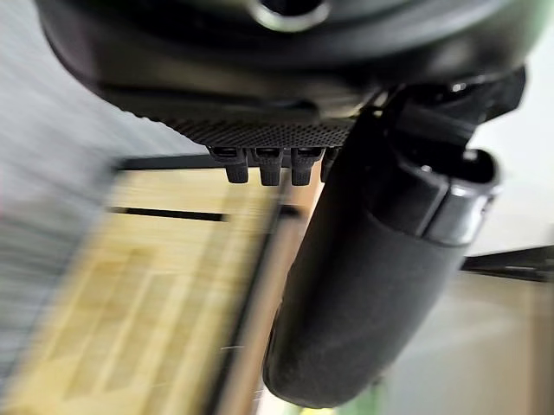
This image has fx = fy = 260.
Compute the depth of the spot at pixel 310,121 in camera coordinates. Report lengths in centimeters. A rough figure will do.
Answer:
About 6 cm from the camera.
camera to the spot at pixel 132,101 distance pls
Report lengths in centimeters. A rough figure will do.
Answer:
5 cm, roughly.
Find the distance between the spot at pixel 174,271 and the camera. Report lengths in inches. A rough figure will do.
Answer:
Roughly 20 in.
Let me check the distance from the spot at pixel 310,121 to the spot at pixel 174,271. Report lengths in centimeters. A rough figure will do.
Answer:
About 50 cm apart.
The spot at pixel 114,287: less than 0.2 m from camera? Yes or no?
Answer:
no
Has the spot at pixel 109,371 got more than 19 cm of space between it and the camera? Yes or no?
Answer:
yes
